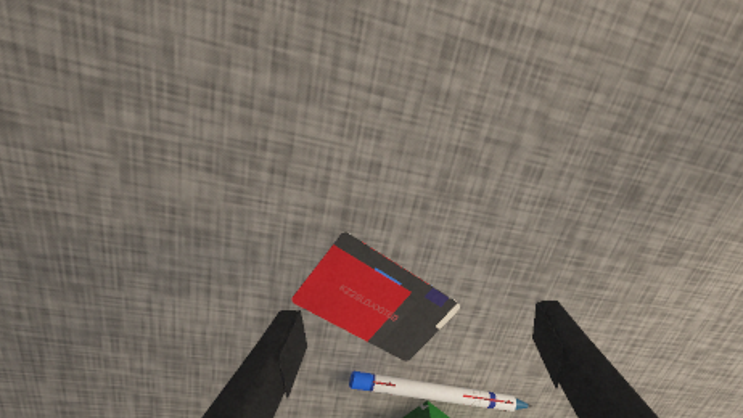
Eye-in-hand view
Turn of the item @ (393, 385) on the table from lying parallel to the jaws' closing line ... 21°
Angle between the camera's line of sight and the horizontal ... 69°
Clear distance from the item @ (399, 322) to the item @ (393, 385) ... 13 mm
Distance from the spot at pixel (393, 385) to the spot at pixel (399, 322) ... 44 mm
